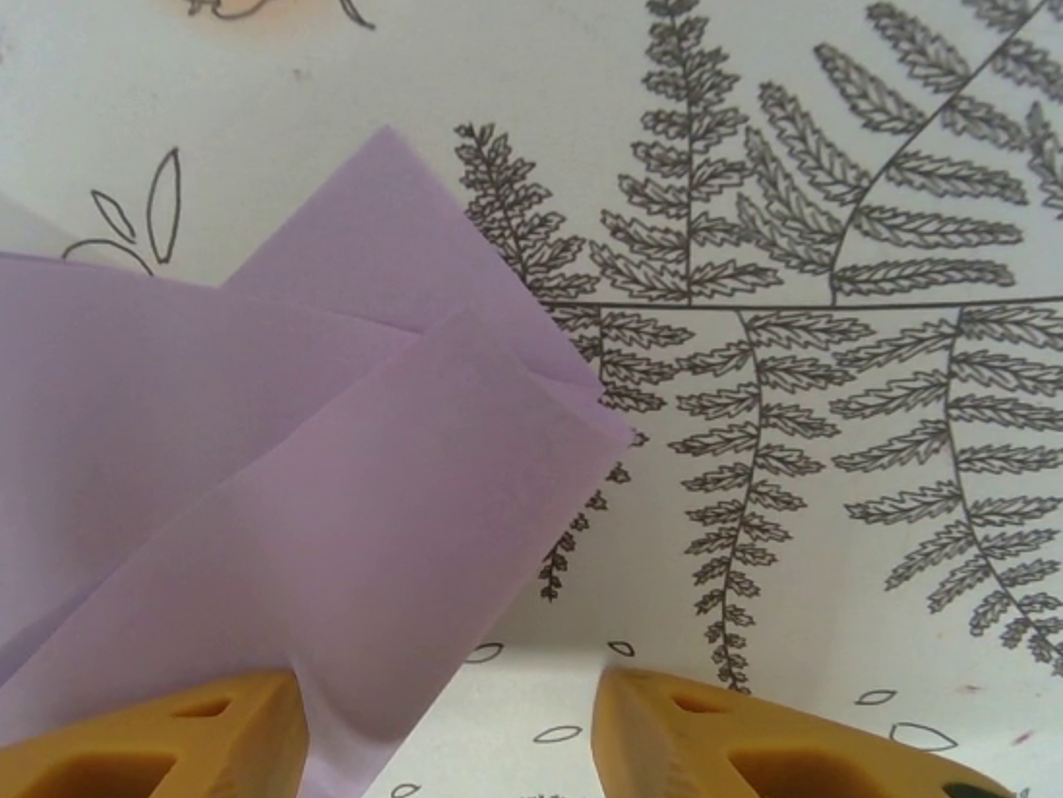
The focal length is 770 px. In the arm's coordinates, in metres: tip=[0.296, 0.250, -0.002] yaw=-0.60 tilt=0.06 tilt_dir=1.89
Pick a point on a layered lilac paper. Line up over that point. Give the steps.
Layered lilac paper: at (144, 489)
Going straight down, the gripper lands at: (449, 703)
Error right in the image ~ -0.030 m
Error up in the image ~ 0.033 m
Image right, in the arm's axes = (cos(yaw), sin(yaw)) = (cos(-0.60), sin(-0.60)) = (0.825, -0.565)
Image up, in the arm's axes = (-sin(yaw), cos(yaw)) = (0.565, 0.825)
Move = error right * image right + error up * image up = -0.030 * (0.825, -0.565) + 0.033 * (0.565, 0.825) = (-0.006, 0.044) m
Goal = tip + move = (0.296, 0.250) + (-0.006, 0.044) = (0.290, 0.294) m
Length of the move = sqrt((-0.006)**2 + 0.044**2) = 0.044 m
Lined up before the move (within 0.02 m)? 0.044 >= 0.02, so no
